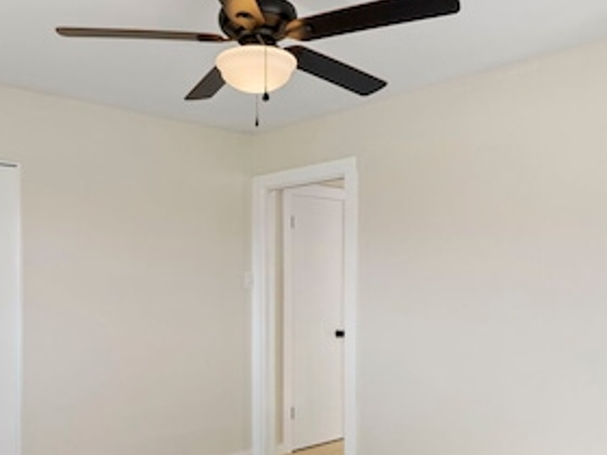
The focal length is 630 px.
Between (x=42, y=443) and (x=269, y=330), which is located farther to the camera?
(x=269, y=330)

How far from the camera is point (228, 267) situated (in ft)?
14.3

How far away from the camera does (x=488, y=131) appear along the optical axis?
10.9 ft

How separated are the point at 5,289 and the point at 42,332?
0.31 m

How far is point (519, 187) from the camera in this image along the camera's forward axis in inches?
125

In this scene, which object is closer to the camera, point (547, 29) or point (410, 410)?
point (547, 29)

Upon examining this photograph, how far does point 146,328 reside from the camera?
3861 mm

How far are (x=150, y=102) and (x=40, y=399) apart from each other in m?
1.82

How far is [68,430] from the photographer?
3449mm

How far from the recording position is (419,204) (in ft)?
11.7

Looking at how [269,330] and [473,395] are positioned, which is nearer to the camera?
[473,395]

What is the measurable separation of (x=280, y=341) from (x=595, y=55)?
8.79 feet

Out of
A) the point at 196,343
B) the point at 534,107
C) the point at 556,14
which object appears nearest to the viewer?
the point at 556,14

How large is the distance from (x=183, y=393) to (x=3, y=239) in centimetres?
150

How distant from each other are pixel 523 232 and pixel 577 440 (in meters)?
0.98

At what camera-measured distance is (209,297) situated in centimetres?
422

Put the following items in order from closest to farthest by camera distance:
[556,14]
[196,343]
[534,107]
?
[556,14], [534,107], [196,343]

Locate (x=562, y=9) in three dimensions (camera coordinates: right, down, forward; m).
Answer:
(0.99, -0.83, 2.61)

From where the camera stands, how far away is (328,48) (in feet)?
9.45

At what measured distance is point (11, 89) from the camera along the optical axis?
11.1 ft

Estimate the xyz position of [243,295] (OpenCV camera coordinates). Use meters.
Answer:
(-0.44, 0.50, 4.44)

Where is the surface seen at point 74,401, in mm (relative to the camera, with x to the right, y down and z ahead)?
(-1335, 1018, 3490)

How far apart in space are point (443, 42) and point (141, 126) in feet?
6.37
